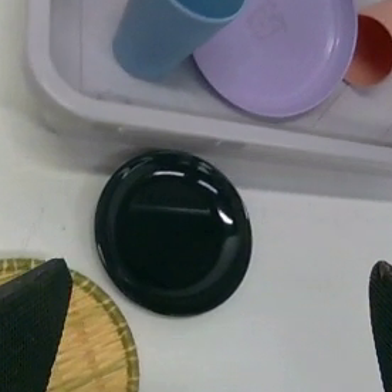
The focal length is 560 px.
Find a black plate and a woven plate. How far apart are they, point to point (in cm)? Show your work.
Black plate: pixel (174, 232), depth: about 49.9 cm
Woven plate: pixel (90, 387), depth: about 42.8 cm
Gap in the image plane: about 12.9 cm
Depth gap = 49.9 - 42.8 = 7.1 cm
Distance = sqrt(gap in the image plane^2 + depth gap^2) = sqrt(12.9^2 + 7.1^2) = 14.7 cm
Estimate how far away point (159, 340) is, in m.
0.48
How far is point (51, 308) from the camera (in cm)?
13.6
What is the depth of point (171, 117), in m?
0.41
